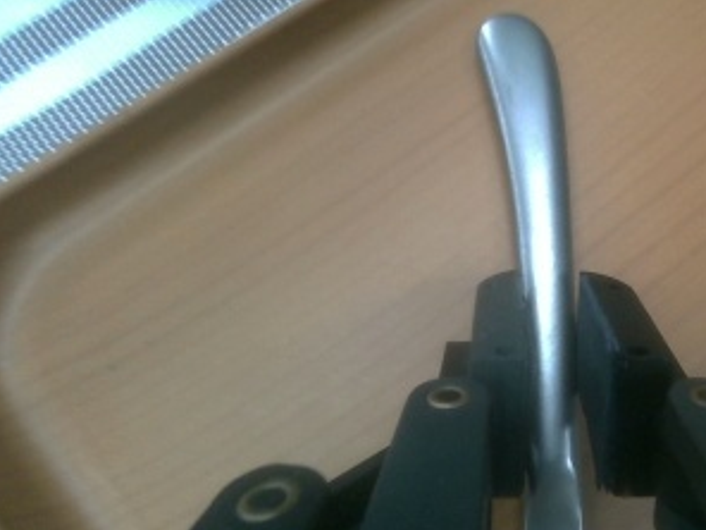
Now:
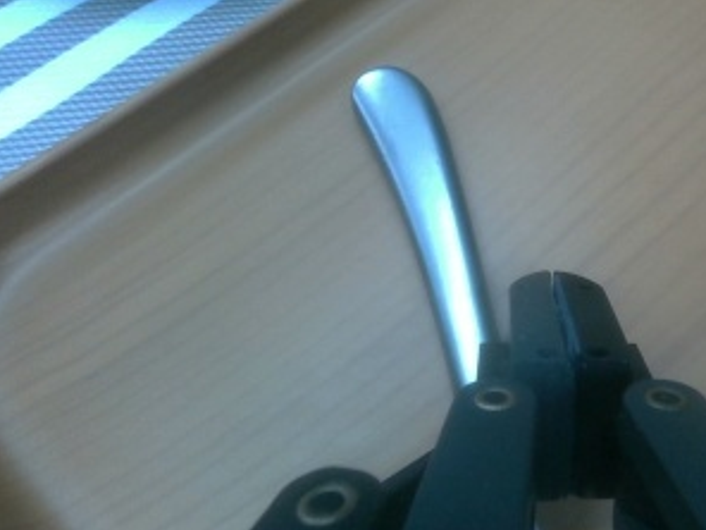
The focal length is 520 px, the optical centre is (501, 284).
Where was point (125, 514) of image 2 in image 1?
[140, 504]
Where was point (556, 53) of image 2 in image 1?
[593, 61]
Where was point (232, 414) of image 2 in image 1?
[247, 413]
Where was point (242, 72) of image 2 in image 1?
[271, 64]
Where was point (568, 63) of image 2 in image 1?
[605, 72]
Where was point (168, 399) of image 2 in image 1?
[185, 395]
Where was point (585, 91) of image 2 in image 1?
[620, 104]
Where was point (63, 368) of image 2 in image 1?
[84, 357]
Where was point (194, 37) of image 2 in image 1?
[224, 20]
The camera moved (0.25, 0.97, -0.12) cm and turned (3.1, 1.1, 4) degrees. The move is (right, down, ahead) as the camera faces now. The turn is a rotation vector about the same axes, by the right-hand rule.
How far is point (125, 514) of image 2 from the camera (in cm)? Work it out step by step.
In image 1: (140, 504)
Lens distortion: small
Without the rotation = (140, 504) rotated by (-3.1, -1.1, -4) degrees = (133, 568)
Disparity in y = 568 − 514 = 54 px
Pixels from centre = 568 − 284 = 284 px
Depth = (focal length × move down − pixels from centre × move ahead) ÷ disparity = (520 × 0.97 − 284 × (-0.12)) ÷ 54 = (504.4 − (-34.08)) ÷ 54 = 538.48 ÷ 54 = 10.0 cm
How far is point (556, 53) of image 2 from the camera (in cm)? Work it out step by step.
In image 1: (593, 61)
Lens distortion: small
Without the rotation = (593, 61) rotated by (-3.1, -1.1, -4) degrees = (566, 89)
Disparity in y = 89 − 53 = 36 px
Pixels from centre = 89 − 284 = -195 px
Depth = (focal length × move down − pixels from centre × move ahead) ÷ disparity = (520 × 0.97 − (-195) × (-0.12)) ÷ 36 = (504.4 − 23.4) ÷ 36 = 481 ÷ 36 = 13.4 cm
